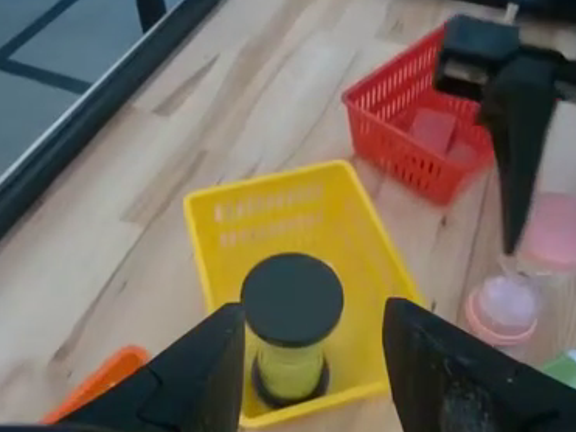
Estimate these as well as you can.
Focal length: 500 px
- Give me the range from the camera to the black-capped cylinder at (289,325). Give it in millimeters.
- 215mm.
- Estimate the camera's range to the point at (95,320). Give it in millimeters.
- 326mm.
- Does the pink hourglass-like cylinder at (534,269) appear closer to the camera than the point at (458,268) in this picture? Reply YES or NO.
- YES.
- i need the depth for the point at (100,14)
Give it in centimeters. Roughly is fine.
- 219cm.
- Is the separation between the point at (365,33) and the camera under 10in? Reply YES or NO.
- NO.
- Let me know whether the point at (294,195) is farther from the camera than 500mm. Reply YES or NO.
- NO.
